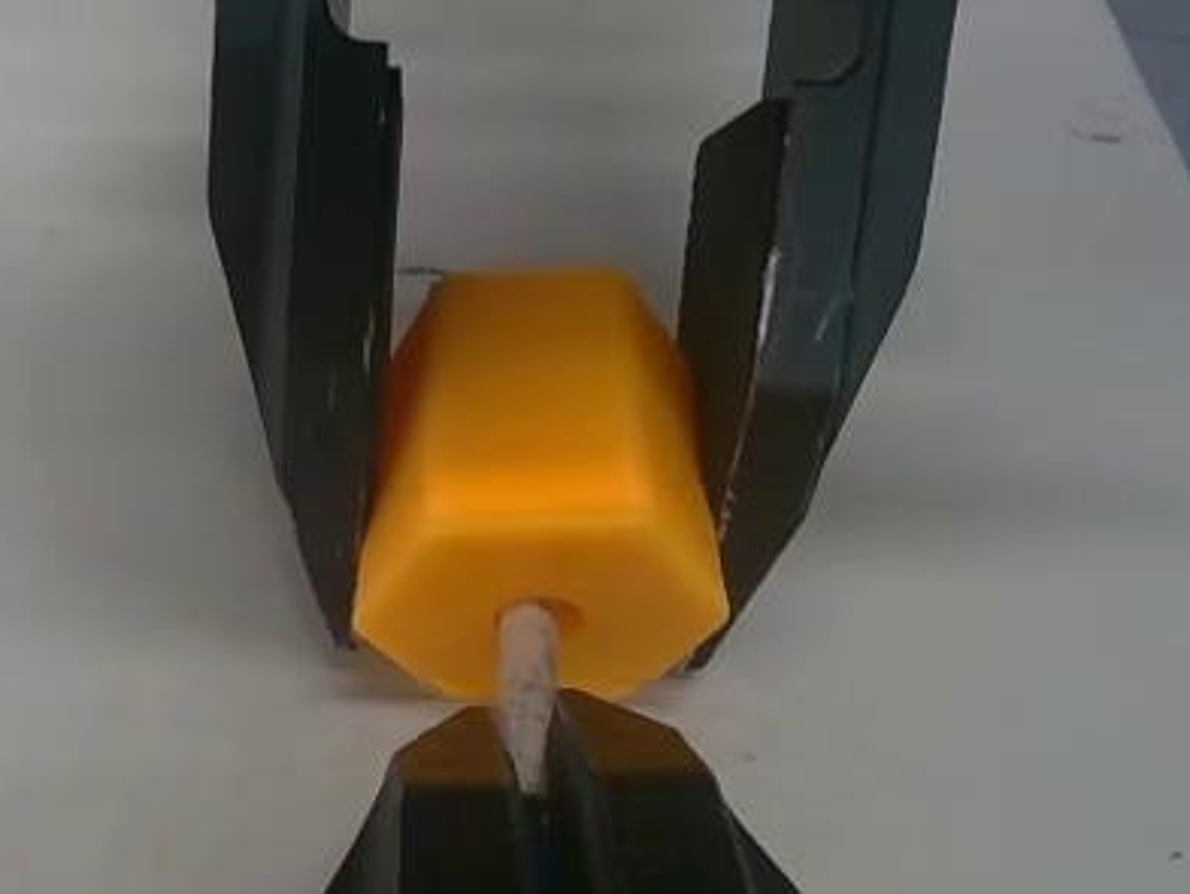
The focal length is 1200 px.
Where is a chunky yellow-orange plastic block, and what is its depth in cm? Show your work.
Location: (534, 471)
Edge pixels: (379, 488), (697, 480)
Span in the image = √((697 − 379)² + (488 − 480)²) = 318 px
True span ≈ 2.7 cm
Distance = focal length × true span / span in the image = 1200 × 2.7 / 318 = 10.2 cm
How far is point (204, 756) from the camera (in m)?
0.11
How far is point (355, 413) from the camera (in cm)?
9.9
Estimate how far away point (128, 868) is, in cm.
10.5
